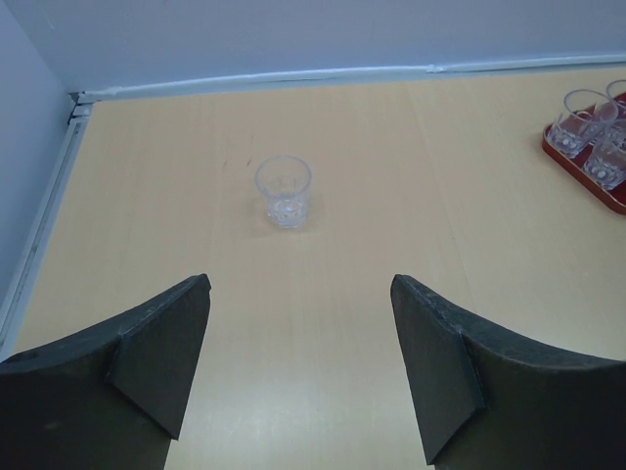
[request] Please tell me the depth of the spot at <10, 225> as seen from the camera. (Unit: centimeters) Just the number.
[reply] 48.2
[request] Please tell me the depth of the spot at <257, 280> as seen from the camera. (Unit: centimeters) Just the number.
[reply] 43.9
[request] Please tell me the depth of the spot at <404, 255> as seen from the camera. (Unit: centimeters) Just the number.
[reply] 45.3
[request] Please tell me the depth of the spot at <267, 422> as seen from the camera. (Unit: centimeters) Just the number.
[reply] 36.2
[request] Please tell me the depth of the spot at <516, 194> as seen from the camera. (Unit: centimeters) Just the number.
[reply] 49.6
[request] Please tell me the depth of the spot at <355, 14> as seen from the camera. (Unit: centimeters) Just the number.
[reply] 56.1
